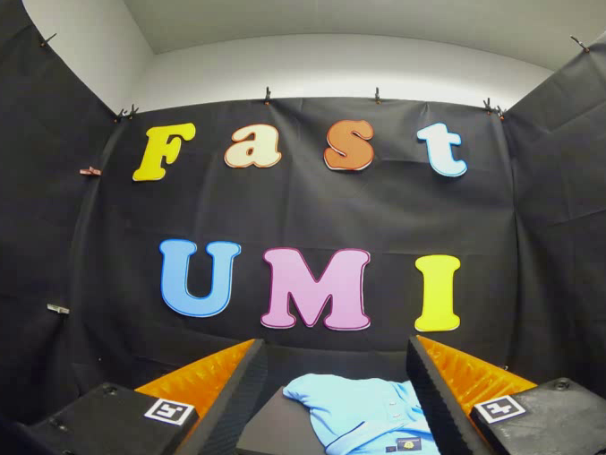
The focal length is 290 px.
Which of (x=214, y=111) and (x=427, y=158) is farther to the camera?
(x=214, y=111)

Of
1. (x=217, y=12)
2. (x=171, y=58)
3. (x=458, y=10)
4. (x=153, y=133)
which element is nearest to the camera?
(x=153, y=133)

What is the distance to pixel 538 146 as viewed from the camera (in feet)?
2.724

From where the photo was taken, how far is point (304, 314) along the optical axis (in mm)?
898

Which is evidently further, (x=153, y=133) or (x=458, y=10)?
(x=458, y=10)

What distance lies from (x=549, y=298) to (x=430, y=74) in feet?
6.459

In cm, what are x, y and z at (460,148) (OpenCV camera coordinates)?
(64.4, -37.6, 104.4)

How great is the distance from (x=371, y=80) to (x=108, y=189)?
1836 mm

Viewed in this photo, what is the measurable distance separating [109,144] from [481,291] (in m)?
1.877

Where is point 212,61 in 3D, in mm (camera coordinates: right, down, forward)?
(-829, -1600, 2044)

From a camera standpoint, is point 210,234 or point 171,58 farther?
point 171,58

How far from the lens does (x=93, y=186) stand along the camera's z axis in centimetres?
116.3

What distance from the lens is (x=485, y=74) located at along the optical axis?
1.775m

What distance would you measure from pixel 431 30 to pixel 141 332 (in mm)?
3057

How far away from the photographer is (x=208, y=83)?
193.4cm

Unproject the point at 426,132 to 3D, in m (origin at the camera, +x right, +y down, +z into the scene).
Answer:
(0.506, -0.457, 1.083)

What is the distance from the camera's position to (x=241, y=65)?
1974 mm

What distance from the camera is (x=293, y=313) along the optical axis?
90.3 centimetres

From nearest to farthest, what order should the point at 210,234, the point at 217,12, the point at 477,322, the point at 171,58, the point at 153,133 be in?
the point at 477,322, the point at 210,234, the point at 153,133, the point at 217,12, the point at 171,58

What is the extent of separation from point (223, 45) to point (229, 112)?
162.2 centimetres

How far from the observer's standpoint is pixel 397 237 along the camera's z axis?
0.952m

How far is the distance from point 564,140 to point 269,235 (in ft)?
3.794

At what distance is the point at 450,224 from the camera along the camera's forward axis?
0.944 meters
